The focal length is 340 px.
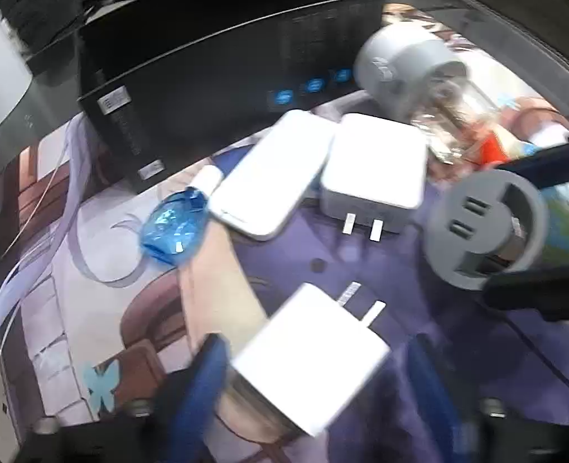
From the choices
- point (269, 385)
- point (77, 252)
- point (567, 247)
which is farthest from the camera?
point (77, 252)

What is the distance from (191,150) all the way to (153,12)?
0.402ft

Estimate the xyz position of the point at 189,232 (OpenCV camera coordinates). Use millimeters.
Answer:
(-45, 0, 157)

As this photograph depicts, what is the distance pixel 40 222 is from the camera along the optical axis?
7.24 inches

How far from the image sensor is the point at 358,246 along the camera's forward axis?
15.8 cm

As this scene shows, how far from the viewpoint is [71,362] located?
0.139m

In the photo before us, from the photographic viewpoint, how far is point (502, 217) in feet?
0.395

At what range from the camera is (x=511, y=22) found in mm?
664

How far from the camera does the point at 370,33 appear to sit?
0.586 ft

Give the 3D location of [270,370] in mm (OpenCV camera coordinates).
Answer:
(-5, 45, 105)

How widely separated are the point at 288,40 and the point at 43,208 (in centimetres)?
18.6

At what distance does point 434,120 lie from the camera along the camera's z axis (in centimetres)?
16.2

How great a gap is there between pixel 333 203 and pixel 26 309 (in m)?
0.183

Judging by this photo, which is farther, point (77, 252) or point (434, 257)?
point (77, 252)

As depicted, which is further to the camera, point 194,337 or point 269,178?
point 269,178

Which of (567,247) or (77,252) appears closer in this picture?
(567,247)

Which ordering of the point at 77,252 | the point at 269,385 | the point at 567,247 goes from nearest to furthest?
the point at 269,385
the point at 567,247
the point at 77,252

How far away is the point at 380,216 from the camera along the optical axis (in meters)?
0.152

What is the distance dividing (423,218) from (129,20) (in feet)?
0.766

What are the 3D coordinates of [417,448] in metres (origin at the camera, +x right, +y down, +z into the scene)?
(0.052, 0.087, 0.110)

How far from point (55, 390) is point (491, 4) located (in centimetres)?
115.7

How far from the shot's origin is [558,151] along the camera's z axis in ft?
0.358

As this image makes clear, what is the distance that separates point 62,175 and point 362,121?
0.200 m
